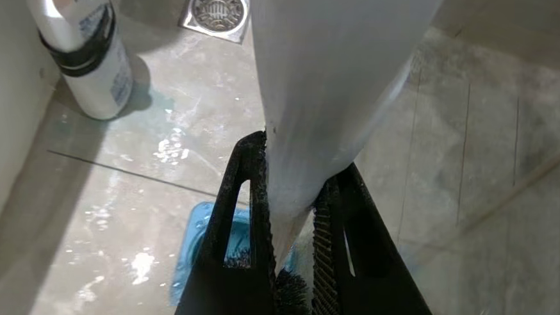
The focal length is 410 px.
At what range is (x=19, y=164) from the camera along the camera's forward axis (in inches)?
19.79

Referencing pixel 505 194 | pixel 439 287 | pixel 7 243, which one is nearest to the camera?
pixel 7 243

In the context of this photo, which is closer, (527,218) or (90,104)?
(90,104)

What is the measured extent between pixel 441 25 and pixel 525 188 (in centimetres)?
28.7

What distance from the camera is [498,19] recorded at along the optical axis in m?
0.649

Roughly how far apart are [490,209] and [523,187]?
72 millimetres

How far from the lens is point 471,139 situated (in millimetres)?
653

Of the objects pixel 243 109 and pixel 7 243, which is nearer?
pixel 7 243

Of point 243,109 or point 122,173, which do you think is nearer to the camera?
point 122,173

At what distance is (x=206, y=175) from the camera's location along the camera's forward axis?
56.4 centimetres

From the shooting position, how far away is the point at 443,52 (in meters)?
0.696

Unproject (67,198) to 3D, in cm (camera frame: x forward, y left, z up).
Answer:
(51.2, 27.6, -5.4)

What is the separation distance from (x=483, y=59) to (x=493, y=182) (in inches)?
8.35

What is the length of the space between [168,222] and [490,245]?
456 mm

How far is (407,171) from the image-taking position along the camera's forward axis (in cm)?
61.1

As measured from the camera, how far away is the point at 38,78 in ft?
1.641

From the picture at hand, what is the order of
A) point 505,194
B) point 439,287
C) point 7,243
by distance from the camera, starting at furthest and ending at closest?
point 505,194 > point 439,287 > point 7,243

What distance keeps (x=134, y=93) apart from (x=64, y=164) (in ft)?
0.451

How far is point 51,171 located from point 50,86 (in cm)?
11.6

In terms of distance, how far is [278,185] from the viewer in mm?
100

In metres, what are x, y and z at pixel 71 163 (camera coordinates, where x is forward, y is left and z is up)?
(0.525, 0.277, -0.008)

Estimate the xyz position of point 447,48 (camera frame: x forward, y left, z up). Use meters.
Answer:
(0.699, -0.272, 0.178)

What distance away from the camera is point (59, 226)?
0.501 metres
